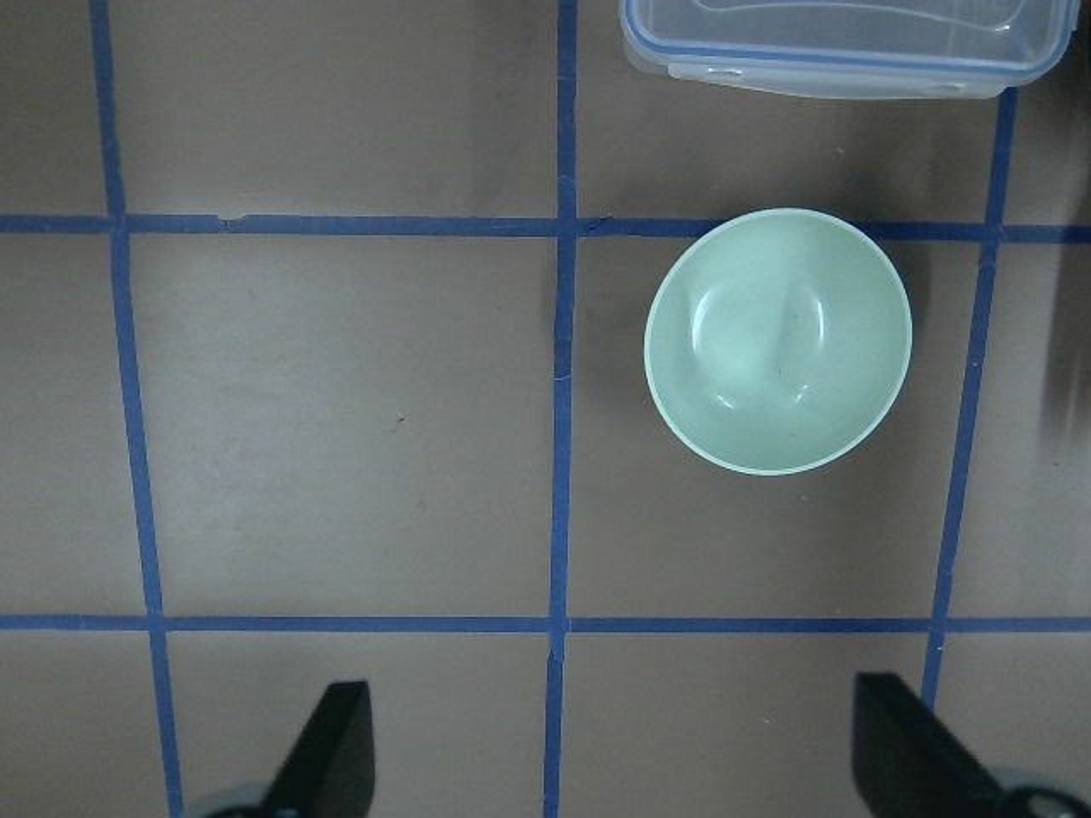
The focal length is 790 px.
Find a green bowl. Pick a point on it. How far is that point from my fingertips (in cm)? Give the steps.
Where the fingertips would meet: pixel (607, 694), depth ≈ 16.0 cm
Green bowl: pixel (779, 338), depth ≈ 44.9 cm
Forward = object depth − fingertip depth = 44.9 − 16.0 = 28.9 cm
Right of the fingertips ≈ 11.9 cm
Down from the fingertips ≈ -9.8 cm
Distance = √(forward² + right² + down²) = √(28.9² + 11.9² + (-9.8)²) = 32.8 cm
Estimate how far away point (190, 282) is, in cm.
43.7
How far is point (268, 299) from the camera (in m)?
0.44
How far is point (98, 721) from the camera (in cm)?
49.5
